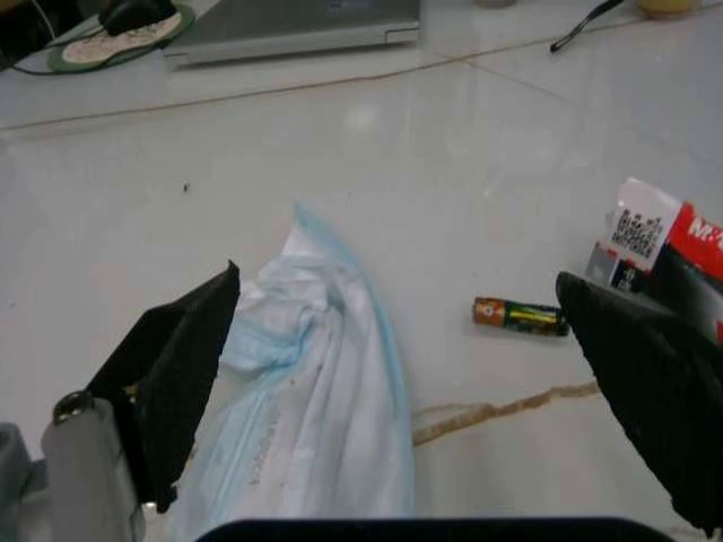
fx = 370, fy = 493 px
1. Okay, how far behind the crumpled white-and-blue tissue seen at (x=305, y=395) does the surface at (x=51, y=213) sit? Answer in centimetres.
Roughly 13.0 cm.
2. Tell me the distance from the viewpoint to the surface at (x=301, y=398). Answer in centimetres.
Roughly 16.0 cm.
3. How far is the surface at (x=653, y=221) from me, looking through this camera? Answer in centimetres.
Roughly 16.1 cm.
4. Looking at this photo, is the surface at (x=503, y=486) farther from the camera than the surface at (x=71, y=104)? (yes/no)
No.
5. Estimate the camera's range to the surface at (x=151, y=334). Answer in centimetres.
Roughly 8.3 cm.
6. I want to know how far the surface at (x=503, y=486) is from the crumpled white-and-blue tissue seen at (x=305, y=395). Answer in centimetres.
Roughly 8.4 cm.
